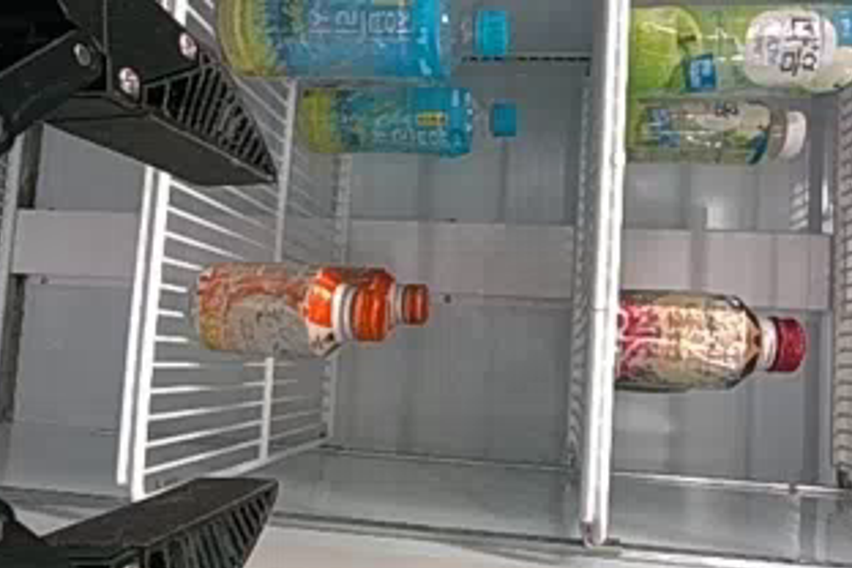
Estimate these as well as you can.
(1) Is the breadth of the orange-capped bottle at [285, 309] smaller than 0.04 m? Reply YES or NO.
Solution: NO
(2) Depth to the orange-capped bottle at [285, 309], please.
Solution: 15.6 in
